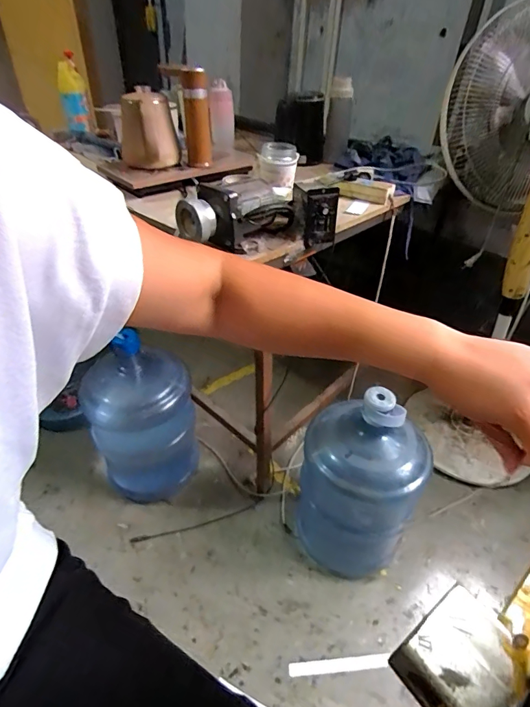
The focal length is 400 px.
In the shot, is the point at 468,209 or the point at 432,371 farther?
the point at 468,209

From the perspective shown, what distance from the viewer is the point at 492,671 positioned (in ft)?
0.696

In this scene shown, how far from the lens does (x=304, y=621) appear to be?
0.847 meters

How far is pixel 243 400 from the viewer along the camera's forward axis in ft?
5.595

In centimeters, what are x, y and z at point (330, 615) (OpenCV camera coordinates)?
(14.0, 56.0, 85.3)

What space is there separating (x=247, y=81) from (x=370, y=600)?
186.4 centimetres

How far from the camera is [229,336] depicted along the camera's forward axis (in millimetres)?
378

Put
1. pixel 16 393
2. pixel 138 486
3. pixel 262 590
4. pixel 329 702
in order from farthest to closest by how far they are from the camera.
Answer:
pixel 138 486, pixel 262 590, pixel 329 702, pixel 16 393

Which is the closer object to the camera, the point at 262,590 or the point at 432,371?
the point at 432,371

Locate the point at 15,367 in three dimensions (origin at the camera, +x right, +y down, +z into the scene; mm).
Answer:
(-138, 8, 221)

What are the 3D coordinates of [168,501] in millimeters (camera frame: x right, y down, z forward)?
(-260, 395, 1070)

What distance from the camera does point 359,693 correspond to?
763mm

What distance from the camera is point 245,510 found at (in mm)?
1054

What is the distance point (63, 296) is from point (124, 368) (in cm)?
71.4

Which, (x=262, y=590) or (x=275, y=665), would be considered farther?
(x=262, y=590)

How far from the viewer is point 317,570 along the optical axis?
3.108 feet

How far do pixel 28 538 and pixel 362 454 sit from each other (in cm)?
56.0

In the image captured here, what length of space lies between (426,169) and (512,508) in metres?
0.896

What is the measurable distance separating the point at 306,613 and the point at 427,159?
3.684 feet

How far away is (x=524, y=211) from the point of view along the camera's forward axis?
908 millimetres

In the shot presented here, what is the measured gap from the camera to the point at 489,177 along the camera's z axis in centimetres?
91.0

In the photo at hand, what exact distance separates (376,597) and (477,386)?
0.788m

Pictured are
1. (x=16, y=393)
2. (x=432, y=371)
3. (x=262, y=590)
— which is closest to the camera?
(x=16, y=393)
